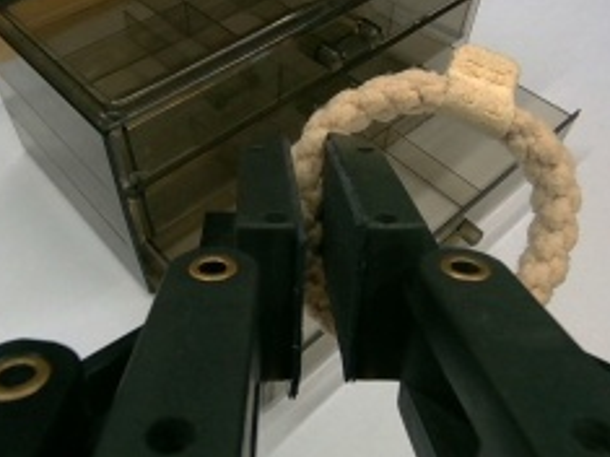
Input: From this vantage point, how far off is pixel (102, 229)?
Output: 26.3 centimeters
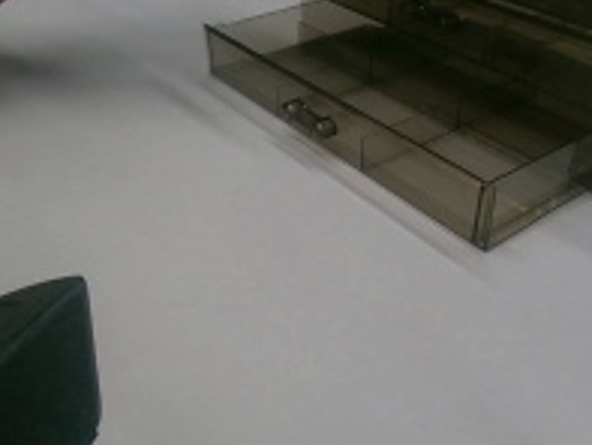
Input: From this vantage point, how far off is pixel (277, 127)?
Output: 35.3 centimeters
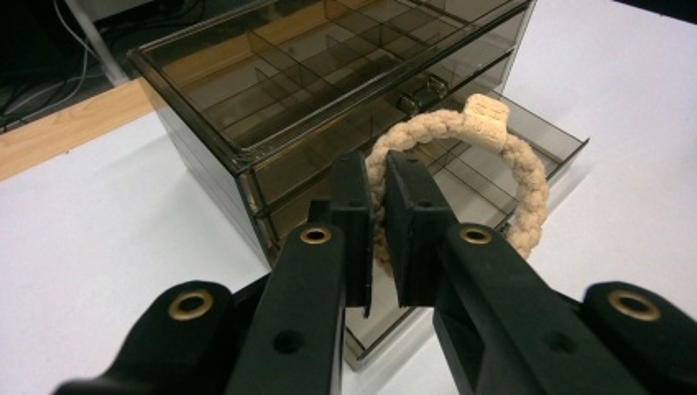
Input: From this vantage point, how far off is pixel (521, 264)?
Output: 6.6 centimeters
